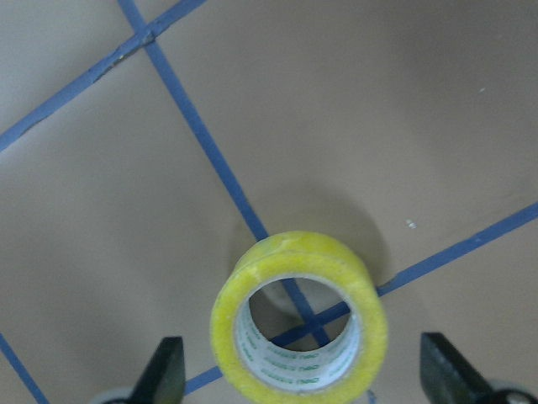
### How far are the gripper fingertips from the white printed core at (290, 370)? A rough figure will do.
around 13cm

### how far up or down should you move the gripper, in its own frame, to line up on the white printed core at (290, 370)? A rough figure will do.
down 7cm

